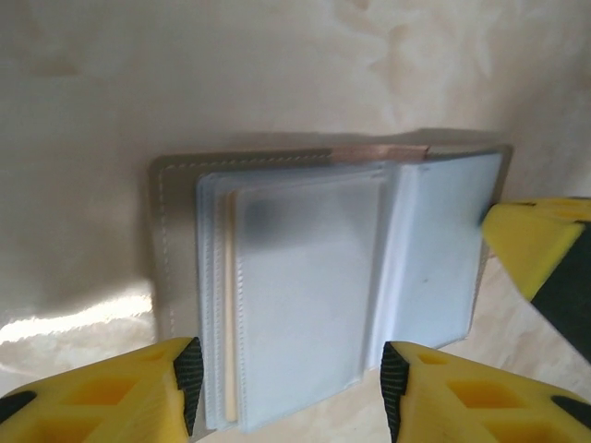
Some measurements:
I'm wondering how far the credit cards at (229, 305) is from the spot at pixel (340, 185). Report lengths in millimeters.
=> 52 mm
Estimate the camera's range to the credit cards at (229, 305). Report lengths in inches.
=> 4.5 in
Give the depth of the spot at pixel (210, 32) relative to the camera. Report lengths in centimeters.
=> 9.5 cm
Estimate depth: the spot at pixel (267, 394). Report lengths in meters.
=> 0.130 m
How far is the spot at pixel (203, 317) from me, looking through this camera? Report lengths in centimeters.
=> 12.1 cm
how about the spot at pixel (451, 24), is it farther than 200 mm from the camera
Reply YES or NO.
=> NO
